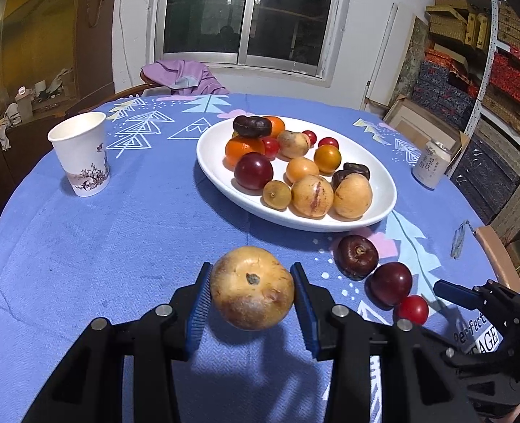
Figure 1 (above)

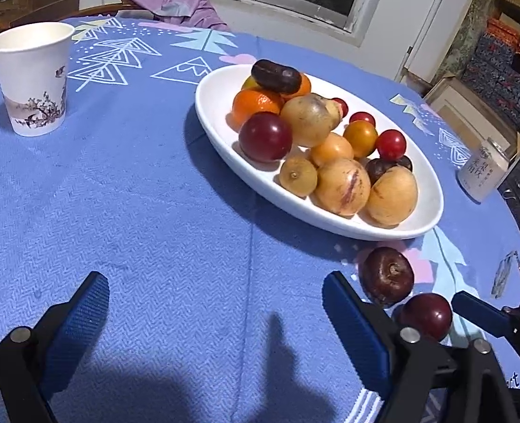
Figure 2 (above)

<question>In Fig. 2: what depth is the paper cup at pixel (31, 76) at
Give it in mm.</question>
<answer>141 millimeters</answer>
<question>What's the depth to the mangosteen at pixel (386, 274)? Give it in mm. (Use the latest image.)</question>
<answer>182 millimeters</answer>
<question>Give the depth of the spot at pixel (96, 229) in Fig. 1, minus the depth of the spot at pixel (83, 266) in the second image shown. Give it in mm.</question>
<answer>40 millimeters</answer>
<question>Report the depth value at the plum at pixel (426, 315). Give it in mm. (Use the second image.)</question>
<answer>158 millimeters</answer>
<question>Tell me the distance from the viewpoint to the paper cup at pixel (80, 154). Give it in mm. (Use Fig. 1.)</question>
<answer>168 millimeters</answer>
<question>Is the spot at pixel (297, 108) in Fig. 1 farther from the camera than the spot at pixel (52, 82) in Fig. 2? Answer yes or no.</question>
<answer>Yes</answer>
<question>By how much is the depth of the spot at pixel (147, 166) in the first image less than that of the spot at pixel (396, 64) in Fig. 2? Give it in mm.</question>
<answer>1055 millimeters</answer>
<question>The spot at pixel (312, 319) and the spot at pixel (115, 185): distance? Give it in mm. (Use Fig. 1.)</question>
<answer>255 millimeters</answer>
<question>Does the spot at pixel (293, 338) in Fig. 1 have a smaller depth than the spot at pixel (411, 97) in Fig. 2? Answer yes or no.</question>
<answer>Yes</answer>
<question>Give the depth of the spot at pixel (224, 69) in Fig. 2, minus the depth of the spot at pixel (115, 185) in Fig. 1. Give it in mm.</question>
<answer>50 millimeters</answer>
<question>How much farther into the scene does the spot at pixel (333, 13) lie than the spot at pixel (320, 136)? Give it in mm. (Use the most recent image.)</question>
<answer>995 millimeters</answer>
